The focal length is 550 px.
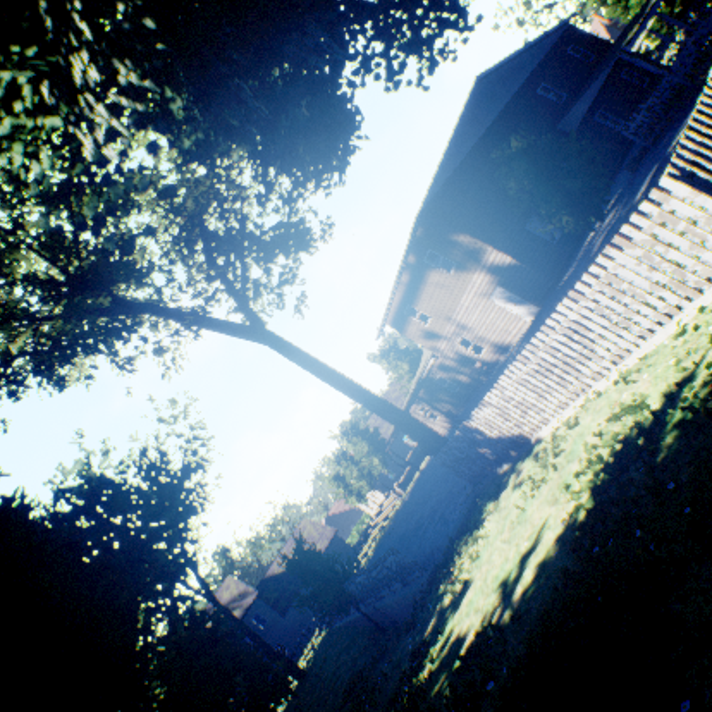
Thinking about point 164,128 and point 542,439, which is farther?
point 164,128

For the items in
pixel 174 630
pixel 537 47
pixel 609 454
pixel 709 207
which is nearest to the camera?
pixel 709 207

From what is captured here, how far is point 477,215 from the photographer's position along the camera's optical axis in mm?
25814

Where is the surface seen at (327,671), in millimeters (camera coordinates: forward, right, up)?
(26942, -1360, -15068)

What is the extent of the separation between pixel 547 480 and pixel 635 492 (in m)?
3.17

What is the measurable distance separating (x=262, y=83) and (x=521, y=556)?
14.7 metres

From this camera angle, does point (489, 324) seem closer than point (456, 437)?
No

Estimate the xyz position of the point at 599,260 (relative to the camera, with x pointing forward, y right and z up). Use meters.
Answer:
(7.11, 3.13, 1.24)

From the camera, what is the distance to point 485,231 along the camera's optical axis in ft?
83.4

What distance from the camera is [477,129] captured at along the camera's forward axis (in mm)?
28749

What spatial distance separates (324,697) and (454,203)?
2286 centimetres

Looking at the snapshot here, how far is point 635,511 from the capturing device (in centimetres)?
537

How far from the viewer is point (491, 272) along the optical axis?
85.8 ft

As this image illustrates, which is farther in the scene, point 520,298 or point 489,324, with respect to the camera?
point 489,324

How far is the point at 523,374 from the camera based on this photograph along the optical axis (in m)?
9.73

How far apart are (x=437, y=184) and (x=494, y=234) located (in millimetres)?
3786

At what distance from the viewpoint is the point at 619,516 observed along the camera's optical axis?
18.4 ft

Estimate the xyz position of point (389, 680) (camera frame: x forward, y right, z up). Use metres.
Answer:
(11.26, 0.67, -6.45)

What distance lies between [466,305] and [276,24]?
1890cm

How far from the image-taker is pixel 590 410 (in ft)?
28.6

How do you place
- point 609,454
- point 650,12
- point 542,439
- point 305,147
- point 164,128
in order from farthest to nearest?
point 650,12 → point 305,147 → point 164,128 → point 542,439 → point 609,454

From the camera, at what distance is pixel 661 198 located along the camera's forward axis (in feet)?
19.9

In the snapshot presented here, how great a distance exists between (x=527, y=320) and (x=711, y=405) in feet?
74.9
